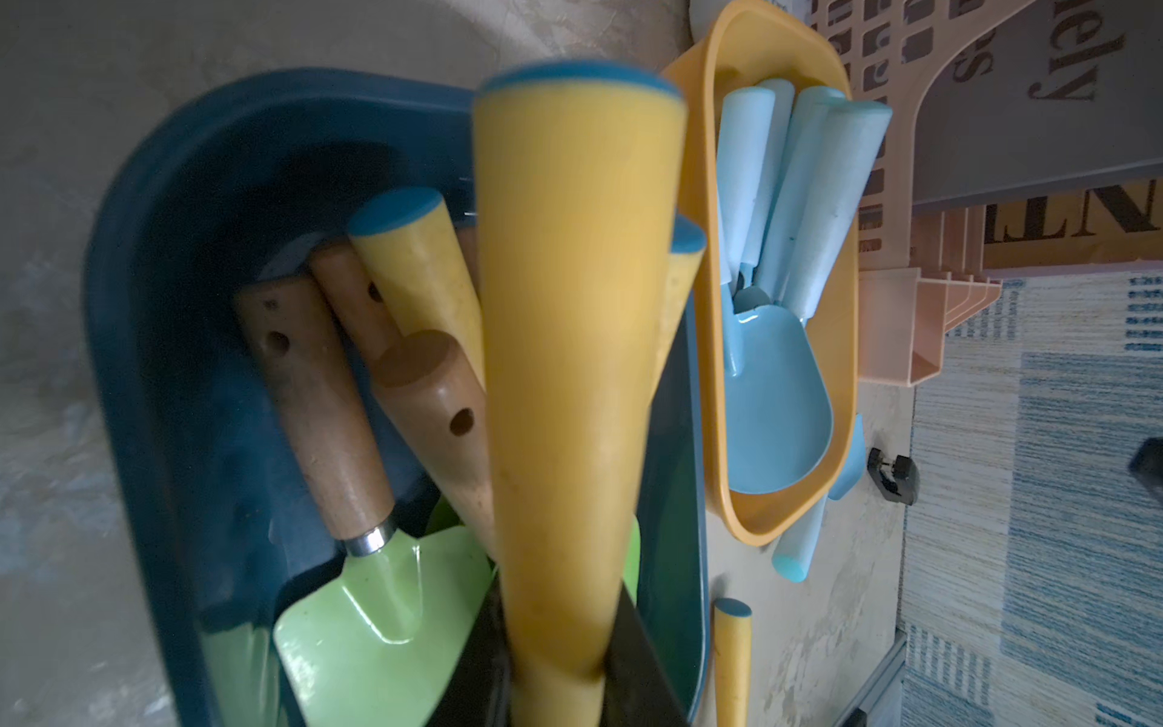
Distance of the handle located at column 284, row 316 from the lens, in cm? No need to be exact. 11 cm
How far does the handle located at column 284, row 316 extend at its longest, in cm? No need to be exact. 8 cm
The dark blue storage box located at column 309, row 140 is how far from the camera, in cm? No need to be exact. 10 cm
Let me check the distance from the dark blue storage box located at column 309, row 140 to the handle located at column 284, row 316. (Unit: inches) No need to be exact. 2 in
